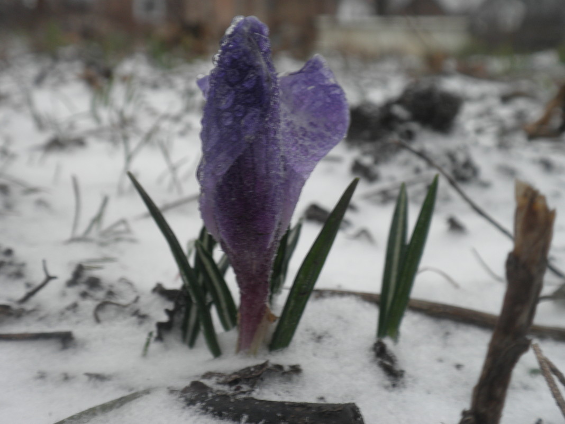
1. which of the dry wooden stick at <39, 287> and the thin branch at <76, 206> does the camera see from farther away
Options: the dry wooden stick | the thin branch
the thin branch
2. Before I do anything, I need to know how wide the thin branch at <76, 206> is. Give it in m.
0.002 m
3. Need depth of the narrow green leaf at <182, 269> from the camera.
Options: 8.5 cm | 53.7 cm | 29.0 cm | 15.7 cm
15.7 cm
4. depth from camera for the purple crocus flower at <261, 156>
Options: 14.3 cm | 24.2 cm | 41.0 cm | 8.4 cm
14.3 cm
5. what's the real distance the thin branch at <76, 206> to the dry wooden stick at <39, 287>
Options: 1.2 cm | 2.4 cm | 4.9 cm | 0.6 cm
4.9 cm
